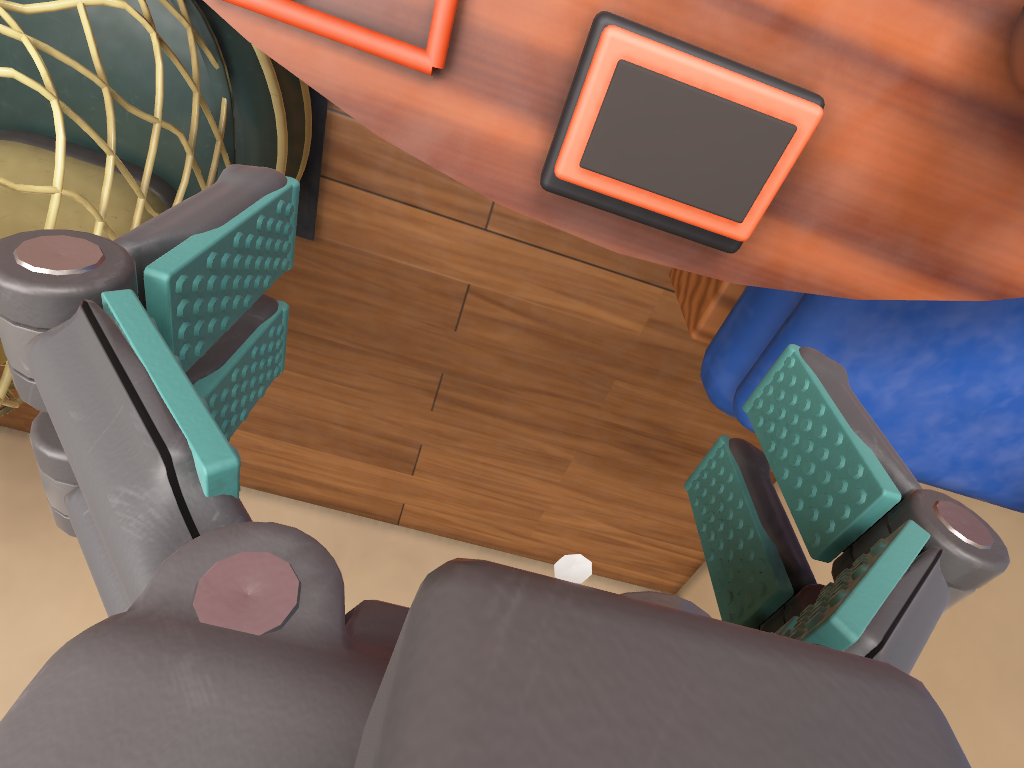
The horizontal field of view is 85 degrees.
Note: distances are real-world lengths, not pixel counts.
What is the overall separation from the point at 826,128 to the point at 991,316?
1.391 ft

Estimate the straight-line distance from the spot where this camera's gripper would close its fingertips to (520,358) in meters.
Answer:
1.22

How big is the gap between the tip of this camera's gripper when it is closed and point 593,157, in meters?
0.23

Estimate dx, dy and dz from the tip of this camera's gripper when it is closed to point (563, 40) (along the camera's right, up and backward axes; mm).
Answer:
(27, 191, -186)

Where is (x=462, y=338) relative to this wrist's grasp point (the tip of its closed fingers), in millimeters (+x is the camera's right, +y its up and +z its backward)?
(-120, 101, -1193)

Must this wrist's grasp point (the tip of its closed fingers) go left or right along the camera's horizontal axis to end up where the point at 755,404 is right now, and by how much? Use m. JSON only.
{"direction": "right", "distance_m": 0.056}

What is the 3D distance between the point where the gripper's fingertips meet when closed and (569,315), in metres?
1.15

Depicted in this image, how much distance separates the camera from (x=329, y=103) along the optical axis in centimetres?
103.8

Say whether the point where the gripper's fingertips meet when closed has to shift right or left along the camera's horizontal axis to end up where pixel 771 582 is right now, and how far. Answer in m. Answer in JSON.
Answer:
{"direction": "right", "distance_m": 0.050}

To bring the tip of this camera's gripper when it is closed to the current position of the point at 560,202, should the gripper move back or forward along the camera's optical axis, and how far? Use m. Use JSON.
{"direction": "forward", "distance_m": 0.242}

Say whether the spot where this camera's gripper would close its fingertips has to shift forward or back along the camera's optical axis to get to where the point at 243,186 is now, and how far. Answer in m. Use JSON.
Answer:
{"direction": "back", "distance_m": 0.034}

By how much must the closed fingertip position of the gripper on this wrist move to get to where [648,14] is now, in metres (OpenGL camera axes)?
(0.073, 0.199, -0.176)

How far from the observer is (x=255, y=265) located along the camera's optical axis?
0.10 metres

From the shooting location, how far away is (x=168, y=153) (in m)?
0.88

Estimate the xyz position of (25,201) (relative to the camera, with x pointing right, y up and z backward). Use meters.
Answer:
(-0.646, 0.242, -0.743)

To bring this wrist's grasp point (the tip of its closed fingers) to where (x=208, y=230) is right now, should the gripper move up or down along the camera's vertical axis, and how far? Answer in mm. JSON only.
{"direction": "up", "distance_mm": 18}

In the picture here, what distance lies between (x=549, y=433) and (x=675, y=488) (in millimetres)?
409

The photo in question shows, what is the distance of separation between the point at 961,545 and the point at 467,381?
4.369 ft

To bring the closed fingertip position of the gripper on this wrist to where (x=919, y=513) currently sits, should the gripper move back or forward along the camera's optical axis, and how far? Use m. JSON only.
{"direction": "back", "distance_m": 0.046}

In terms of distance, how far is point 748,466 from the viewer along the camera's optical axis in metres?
0.14
